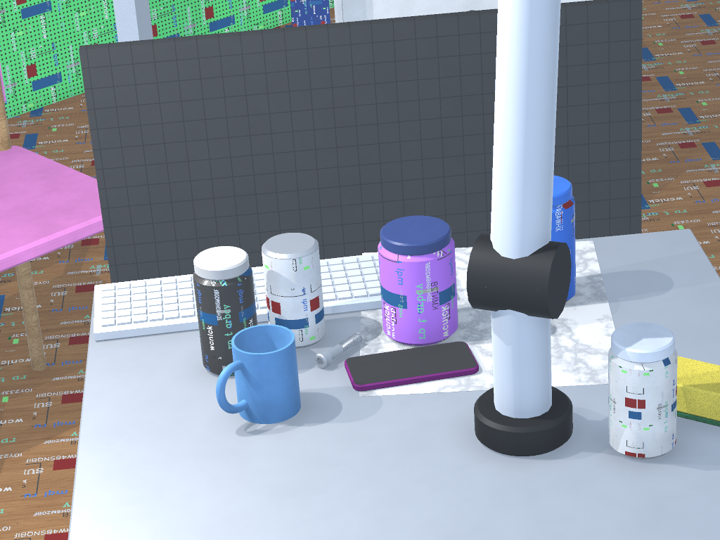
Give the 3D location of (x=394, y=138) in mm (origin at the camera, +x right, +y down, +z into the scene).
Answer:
(50, -189, 2599)

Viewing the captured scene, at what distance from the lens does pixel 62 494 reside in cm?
310.4

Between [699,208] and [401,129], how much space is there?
155.9 centimetres

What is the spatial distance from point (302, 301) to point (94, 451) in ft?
1.007

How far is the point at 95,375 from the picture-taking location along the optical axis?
2084mm

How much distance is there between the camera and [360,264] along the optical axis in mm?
2268

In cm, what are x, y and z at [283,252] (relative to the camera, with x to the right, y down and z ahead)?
(-8.7, -2.0, 206.3)

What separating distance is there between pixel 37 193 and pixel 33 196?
15mm

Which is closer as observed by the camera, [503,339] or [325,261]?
[503,339]

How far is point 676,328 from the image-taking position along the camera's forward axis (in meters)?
2.097

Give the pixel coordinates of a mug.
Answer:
[262,375]

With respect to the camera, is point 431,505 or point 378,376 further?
point 378,376

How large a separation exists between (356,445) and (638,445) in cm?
29.6

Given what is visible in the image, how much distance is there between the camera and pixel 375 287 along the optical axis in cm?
220.6

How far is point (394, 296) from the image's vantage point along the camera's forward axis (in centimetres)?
207.4

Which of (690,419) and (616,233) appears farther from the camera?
(616,233)

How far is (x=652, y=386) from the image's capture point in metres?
1.806

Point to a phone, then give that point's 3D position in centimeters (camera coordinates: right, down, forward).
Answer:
(410, 365), at (5.7, 10.8, 204.0)

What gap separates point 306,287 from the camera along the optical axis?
81.84 inches
